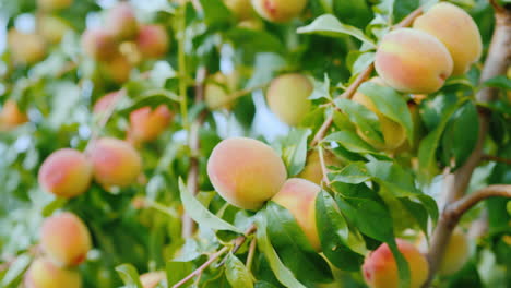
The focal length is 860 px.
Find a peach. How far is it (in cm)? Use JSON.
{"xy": [246, 171], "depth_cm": 68.4}
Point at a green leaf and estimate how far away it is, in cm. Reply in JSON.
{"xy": [334, 28], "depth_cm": 74.6}
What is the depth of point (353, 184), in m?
0.68
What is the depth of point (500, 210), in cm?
87.1
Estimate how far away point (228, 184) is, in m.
0.68
